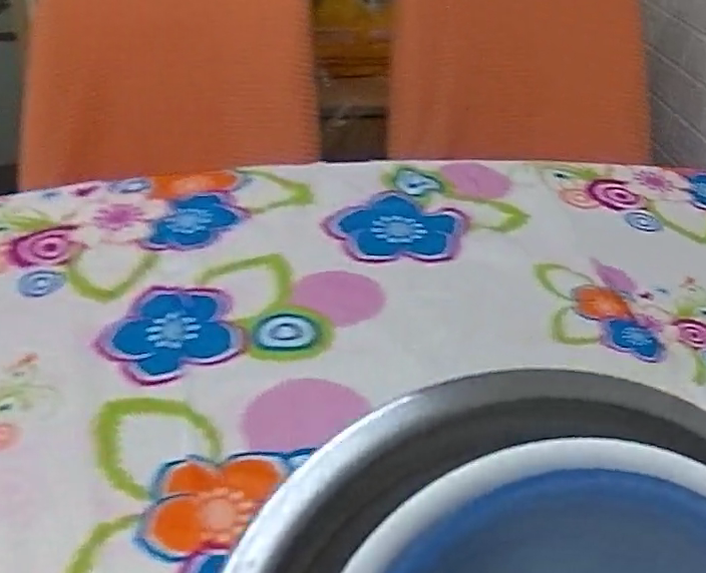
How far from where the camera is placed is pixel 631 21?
3.182ft

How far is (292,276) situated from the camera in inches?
17.30

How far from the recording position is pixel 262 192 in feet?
1.709

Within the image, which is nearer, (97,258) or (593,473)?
(593,473)

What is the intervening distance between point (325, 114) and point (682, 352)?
87.2 cm

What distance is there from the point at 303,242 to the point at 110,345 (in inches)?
5.58

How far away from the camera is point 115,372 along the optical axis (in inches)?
14.50

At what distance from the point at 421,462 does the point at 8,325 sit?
1.128 feet

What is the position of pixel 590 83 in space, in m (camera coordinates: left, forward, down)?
(-0.321, 0.985, -0.294)

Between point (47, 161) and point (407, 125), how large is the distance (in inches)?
18.08

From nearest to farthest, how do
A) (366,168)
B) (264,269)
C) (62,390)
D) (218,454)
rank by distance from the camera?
(218,454) → (62,390) → (264,269) → (366,168)

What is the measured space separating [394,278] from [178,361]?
0.454ft

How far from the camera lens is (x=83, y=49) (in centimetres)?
85.9

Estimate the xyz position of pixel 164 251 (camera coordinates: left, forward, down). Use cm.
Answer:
(11.6, 45.6, -2.4)

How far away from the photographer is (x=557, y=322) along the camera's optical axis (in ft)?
1.376

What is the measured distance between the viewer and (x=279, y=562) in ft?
0.360

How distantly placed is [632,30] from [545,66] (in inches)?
5.90

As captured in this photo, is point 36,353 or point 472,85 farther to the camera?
point 472,85

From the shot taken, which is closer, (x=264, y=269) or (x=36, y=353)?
(x=36, y=353)

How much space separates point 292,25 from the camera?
86.8 cm

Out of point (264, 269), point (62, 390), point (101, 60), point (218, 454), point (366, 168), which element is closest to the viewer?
point (218, 454)

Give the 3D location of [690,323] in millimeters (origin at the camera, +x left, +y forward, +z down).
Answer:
(-207, 429, 16)

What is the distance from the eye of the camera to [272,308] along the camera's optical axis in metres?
0.415
